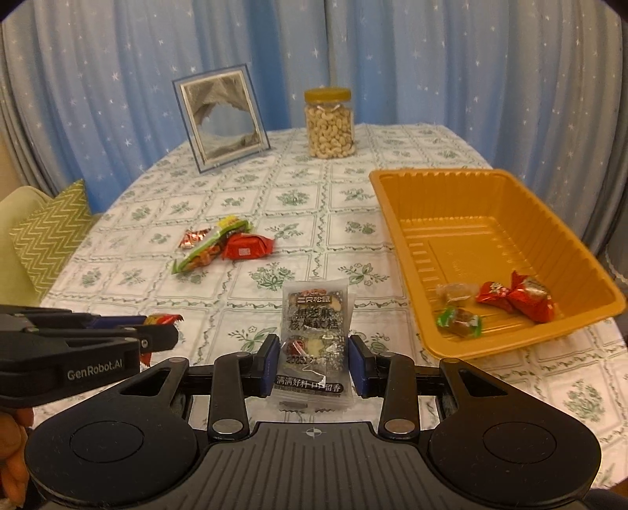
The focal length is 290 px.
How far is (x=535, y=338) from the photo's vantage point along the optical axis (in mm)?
151

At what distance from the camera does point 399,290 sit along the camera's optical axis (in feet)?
0.93

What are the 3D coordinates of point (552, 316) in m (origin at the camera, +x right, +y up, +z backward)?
(0.222, -0.042, -0.203)

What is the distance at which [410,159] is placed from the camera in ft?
1.70

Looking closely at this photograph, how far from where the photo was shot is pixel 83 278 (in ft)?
1.17

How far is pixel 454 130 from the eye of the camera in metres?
0.79

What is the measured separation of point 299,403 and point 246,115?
60.5 cm

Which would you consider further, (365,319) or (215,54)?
(215,54)

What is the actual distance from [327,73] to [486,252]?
25.90 inches

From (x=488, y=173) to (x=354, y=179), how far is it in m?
0.22

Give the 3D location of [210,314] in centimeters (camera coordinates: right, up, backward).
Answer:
(-10.4, -4.4, -28.6)

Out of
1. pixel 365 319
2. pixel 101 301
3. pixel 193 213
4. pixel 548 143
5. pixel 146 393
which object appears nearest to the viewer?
pixel 146 393

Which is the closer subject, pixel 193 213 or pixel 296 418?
pixel 296 418

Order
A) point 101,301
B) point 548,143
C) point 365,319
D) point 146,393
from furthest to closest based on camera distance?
point 548,143, point 101,301, point 365,319, point 146,393

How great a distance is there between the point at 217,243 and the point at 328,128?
32.6cm

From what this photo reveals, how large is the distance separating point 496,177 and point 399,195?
0.481 feet

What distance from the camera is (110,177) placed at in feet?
3.17

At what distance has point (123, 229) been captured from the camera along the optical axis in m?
0.45

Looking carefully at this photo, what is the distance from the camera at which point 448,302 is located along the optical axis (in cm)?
25.4

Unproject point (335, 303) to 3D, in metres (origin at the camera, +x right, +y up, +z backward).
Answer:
(0.012, -0.016, -0.150)

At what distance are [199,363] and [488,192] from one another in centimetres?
40.6

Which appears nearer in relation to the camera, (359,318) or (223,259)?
(359,318)

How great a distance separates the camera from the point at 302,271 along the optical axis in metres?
0.32
